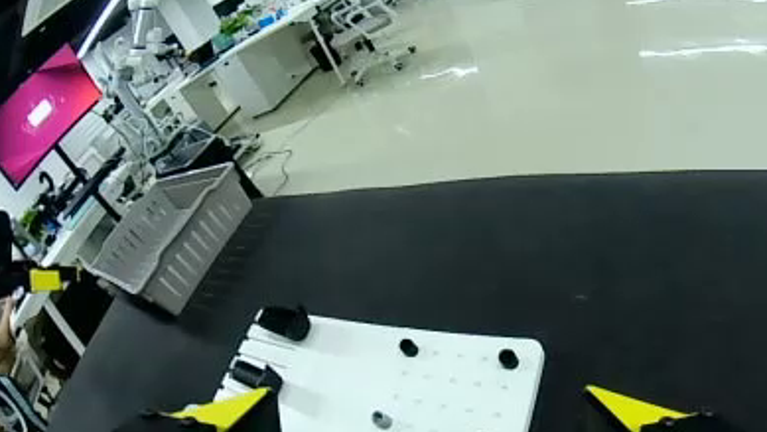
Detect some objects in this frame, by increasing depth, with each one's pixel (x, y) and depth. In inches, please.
1. gray plastic basket: [178, 255], 19.4 in
2. gray cabinet: [202, 95], 152.4 in

